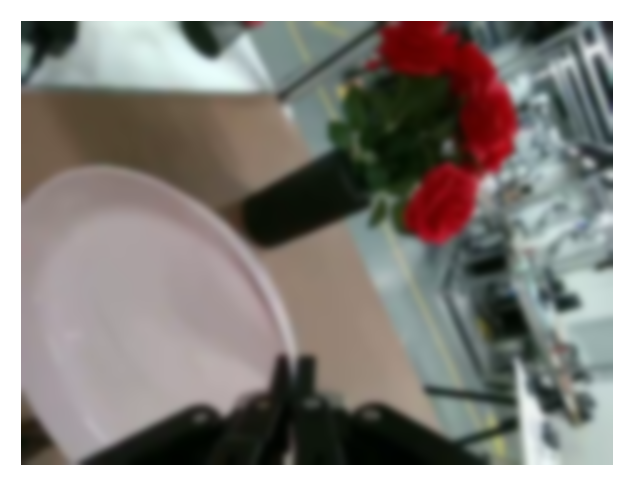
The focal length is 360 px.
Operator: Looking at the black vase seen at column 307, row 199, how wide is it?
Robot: The width across the black vase seen at column 307, row 199 works out to 0.091 m.
